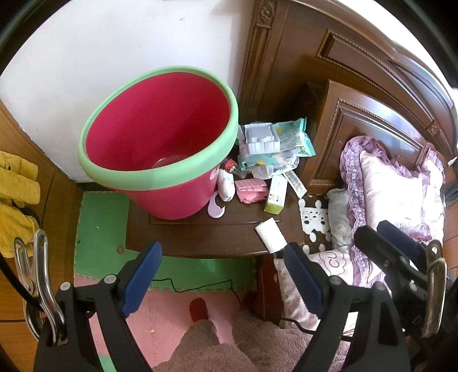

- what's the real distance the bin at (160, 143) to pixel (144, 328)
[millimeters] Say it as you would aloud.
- nine hundred thirty-three millimetres
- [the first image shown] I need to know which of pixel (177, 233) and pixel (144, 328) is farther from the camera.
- pixel (144, 328)
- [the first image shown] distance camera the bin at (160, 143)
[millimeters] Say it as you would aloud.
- four hundred six millimetres
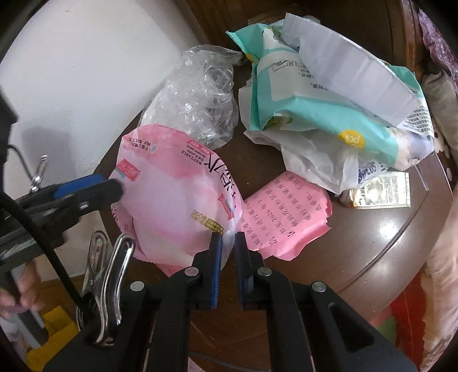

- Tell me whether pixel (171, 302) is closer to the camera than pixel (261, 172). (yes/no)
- yes
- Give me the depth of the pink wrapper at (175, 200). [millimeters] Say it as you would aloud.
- one hundred twenty-six millimetres
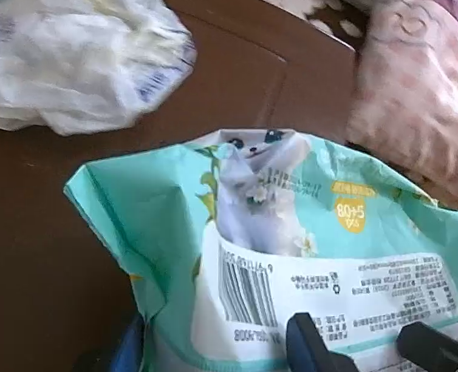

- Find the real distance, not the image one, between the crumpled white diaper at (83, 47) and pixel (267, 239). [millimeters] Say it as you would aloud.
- one hundred ninety millimetres
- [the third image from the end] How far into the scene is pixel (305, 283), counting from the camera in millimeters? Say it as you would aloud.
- eighty-seven millimetres
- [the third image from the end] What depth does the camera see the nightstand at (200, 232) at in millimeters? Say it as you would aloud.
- four hundred fifteen millimetres
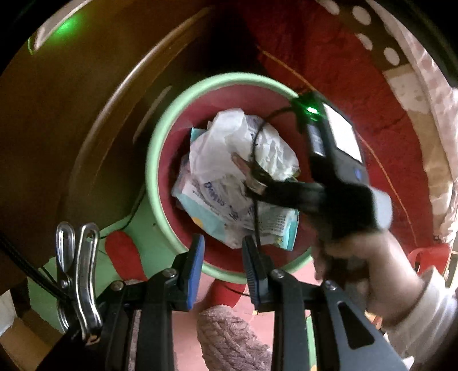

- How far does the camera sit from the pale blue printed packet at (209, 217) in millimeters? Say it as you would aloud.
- one hundred seventy-four millimetres
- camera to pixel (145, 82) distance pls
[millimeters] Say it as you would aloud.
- one hundred twenty-four millimetres
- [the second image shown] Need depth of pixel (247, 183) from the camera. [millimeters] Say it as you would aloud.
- one hundred sixty-six millimetres
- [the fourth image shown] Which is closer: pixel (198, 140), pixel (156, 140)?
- pixel (156, 140)
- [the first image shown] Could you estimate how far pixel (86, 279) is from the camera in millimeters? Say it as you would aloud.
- seven hundred sixteen millimetres
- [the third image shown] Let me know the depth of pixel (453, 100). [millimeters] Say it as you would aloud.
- four hundred four millimetres
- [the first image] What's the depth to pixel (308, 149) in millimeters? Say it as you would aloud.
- three hundred ninety-six millimetres
